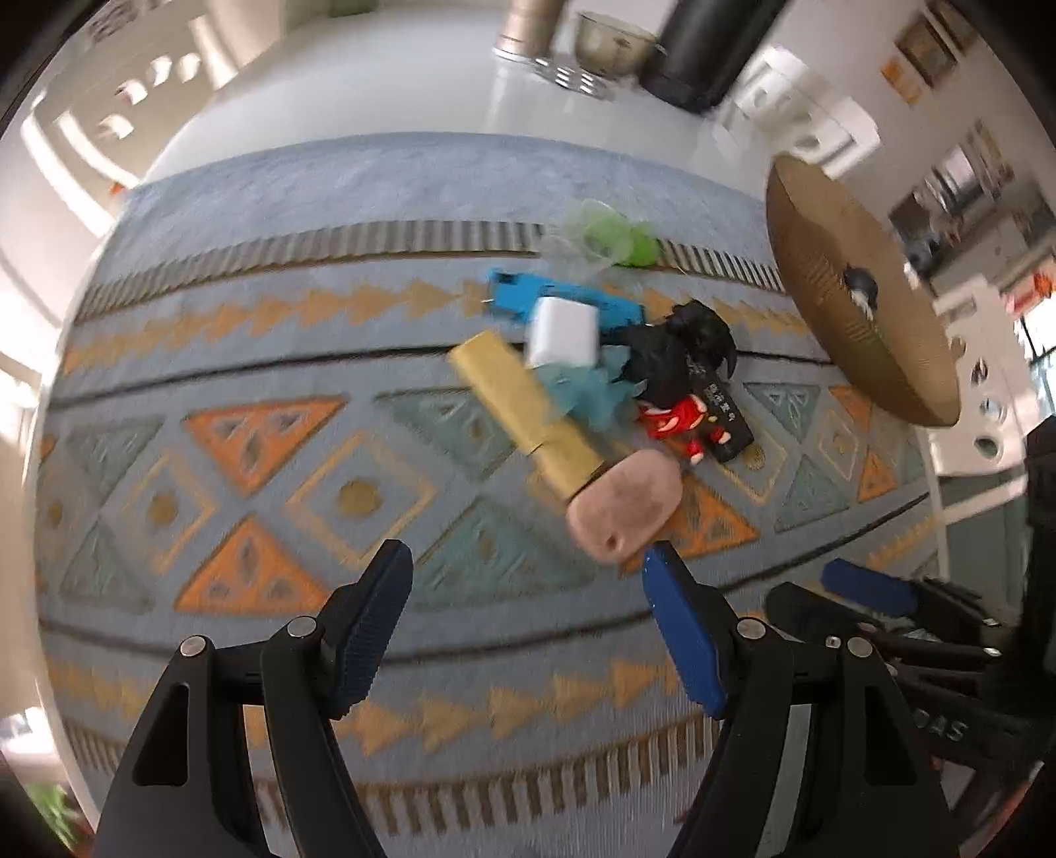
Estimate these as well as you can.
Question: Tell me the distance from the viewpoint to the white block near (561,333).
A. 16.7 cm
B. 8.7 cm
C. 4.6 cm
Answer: A. 16.7 cm

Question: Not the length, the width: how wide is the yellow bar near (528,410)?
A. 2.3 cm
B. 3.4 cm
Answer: A. 2.3 cm

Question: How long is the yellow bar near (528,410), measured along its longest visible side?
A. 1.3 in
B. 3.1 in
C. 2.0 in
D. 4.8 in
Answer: B. 3.1 in

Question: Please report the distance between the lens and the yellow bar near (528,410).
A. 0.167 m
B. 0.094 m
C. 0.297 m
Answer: A. 0.167 m

